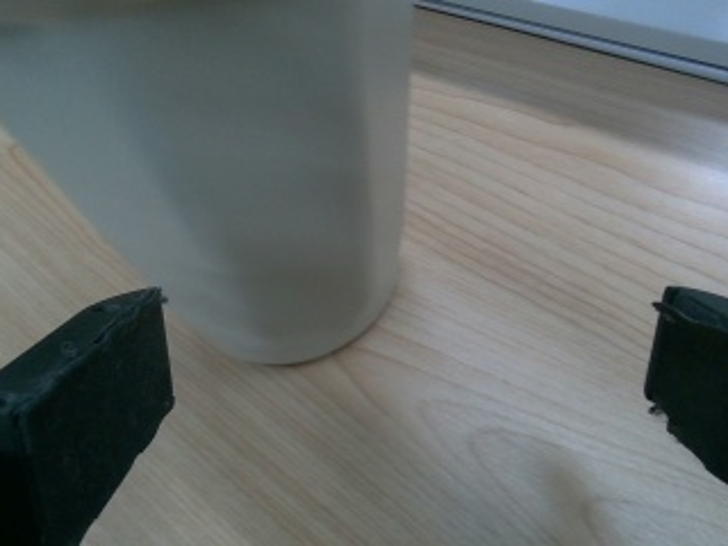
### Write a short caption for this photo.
Gripper approaching a pale container

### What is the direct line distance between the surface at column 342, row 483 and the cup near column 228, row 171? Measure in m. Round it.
Approximately 0.08 m.

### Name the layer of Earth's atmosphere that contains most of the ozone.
The stratosphere

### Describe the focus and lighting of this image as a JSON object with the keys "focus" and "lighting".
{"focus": "slightly soft", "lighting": "dim with a brighter patch at the right"}

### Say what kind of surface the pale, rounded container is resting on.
A light wood-grain surface

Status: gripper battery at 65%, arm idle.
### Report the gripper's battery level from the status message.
The gripper's battery is at 65%.

